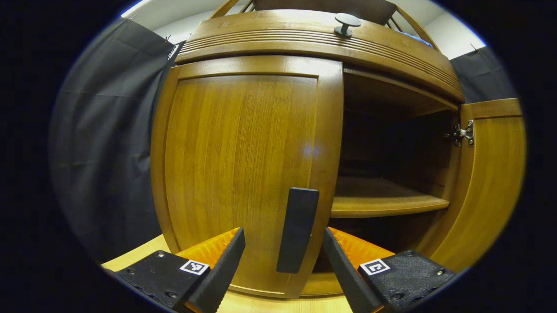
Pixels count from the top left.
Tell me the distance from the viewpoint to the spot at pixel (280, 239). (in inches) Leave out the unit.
7.8
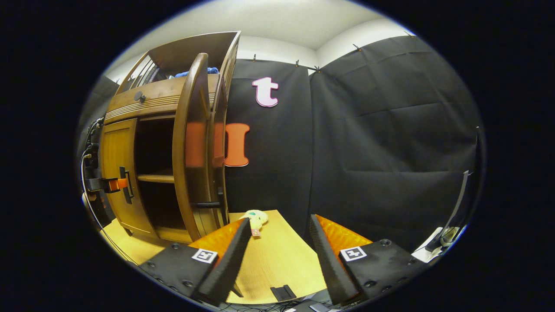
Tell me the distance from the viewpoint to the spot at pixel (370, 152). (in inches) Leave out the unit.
25.2
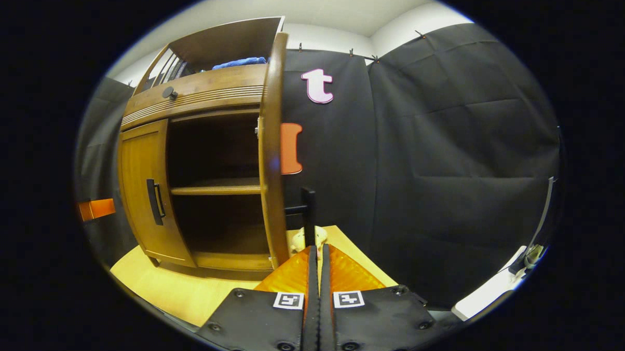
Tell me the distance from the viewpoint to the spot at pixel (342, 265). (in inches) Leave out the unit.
3.9
